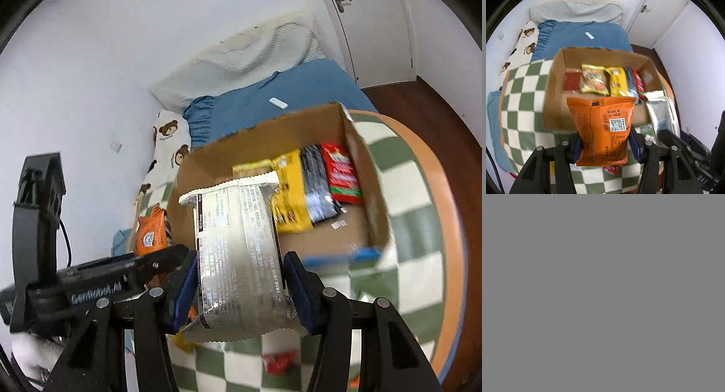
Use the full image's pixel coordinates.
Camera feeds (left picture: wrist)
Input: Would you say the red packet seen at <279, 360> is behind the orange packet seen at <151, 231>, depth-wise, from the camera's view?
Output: Yes.
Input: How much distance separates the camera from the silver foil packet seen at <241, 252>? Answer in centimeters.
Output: About 10 cm.
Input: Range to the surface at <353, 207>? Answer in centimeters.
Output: Close to 26 cm.
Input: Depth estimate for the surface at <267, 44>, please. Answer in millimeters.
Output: Estimated at 1127 mm.
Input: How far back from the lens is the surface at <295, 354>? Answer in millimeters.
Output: Estimated at 214 mm.
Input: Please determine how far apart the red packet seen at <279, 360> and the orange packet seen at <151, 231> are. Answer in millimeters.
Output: Close to 287 mm.
